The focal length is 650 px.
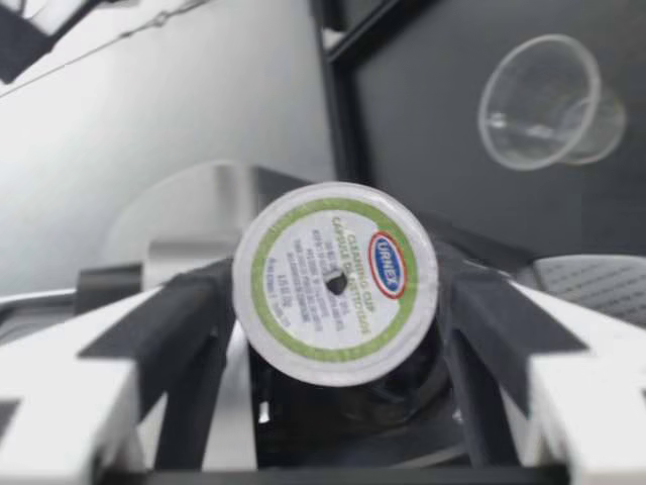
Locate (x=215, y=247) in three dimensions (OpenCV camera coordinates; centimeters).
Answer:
(-4.4, 0.3, 22.3)

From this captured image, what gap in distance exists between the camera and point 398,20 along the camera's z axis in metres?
0.643

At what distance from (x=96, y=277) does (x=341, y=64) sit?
54.5 cm

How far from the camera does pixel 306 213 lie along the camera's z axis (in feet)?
0.412

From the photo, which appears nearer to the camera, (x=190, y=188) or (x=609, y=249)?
(x=190, y=188)

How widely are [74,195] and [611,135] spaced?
1.458 feet

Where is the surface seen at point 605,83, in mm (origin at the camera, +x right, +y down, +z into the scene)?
(189, -112, 463)

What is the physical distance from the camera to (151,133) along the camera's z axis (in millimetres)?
626

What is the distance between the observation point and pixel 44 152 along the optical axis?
1.866ft

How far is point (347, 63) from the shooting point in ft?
2.307

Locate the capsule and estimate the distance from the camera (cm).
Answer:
(335, 282), 12.2 cm

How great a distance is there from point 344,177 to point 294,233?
0.558 meters

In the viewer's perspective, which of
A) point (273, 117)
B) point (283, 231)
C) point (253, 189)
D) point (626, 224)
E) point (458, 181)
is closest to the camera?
point (283, 231)

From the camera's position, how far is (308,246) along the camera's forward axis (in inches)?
4.88

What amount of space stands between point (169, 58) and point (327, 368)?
0.608 meters

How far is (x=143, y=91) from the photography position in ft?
2.082

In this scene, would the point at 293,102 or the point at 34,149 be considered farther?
the point at 293,102

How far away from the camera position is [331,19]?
71.8 centimetres
